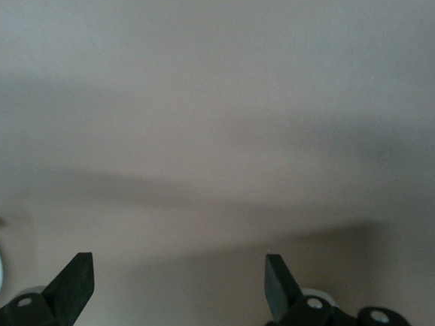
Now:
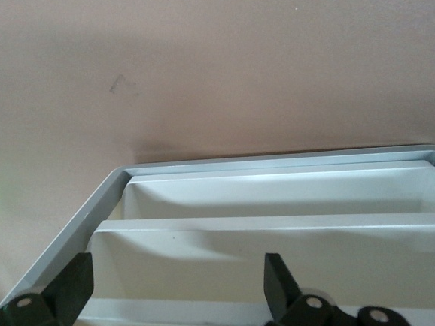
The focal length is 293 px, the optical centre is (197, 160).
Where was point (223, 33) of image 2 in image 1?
hidden
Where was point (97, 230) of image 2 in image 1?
out of view
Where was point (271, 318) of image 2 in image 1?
on the gripper
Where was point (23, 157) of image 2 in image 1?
out of view
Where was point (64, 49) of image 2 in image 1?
[173, 313]
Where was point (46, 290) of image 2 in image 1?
on the gripper
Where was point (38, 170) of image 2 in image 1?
out of view
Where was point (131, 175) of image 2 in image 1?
out of view
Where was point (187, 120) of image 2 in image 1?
out of view
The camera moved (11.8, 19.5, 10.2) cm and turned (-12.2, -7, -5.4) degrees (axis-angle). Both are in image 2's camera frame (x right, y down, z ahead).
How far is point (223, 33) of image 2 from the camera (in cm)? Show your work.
In image 1: hidden, so can't triangulate
Depth ≈ 22.4 cm
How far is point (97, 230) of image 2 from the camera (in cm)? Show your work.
In image 1: out of view, so can't triangulate
Depth ≈ 20.8 cm
